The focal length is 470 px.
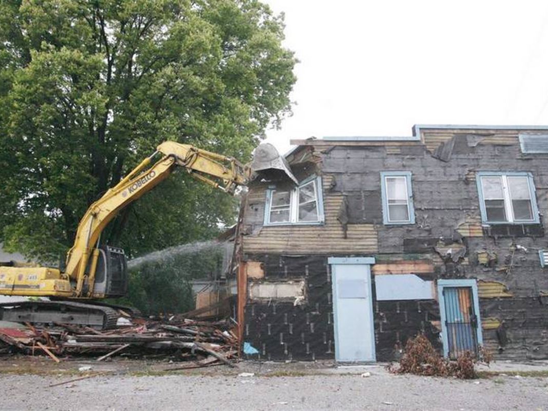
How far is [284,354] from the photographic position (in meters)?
11.6

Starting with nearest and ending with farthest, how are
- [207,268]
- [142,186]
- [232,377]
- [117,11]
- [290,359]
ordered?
1. [232,377]
2. [290,359]
3. [142,186]
4. [117,11]
5. [207,268]

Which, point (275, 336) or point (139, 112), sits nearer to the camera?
point (275, 336)

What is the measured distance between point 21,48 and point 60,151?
4.43 m

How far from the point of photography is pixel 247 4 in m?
21.2

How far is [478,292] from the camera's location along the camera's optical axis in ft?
40.2

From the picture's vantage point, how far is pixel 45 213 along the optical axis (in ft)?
60.3

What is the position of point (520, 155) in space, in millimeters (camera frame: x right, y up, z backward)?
(6904, 1404, -13288)

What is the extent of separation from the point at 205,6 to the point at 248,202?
10.7 m

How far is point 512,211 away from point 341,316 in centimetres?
555

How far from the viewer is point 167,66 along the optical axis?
1689 cm

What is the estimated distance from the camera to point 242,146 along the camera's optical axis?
17.7 m

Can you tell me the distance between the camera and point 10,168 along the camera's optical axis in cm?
1717

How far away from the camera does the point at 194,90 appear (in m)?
17.1

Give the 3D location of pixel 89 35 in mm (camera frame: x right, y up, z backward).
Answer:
(-6397, 5896, -16261)

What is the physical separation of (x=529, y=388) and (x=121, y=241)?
17945 millimetres

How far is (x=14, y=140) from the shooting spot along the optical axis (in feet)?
52.8

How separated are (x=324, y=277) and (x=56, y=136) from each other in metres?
10.8

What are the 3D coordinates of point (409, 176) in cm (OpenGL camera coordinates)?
(370, 78, -1298)

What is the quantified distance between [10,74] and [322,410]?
1528 cm

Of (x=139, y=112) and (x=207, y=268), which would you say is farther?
(x=207, y=268)

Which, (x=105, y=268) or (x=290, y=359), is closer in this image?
(x=290, y=359)

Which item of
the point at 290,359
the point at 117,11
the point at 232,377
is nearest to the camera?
the point at 232,377
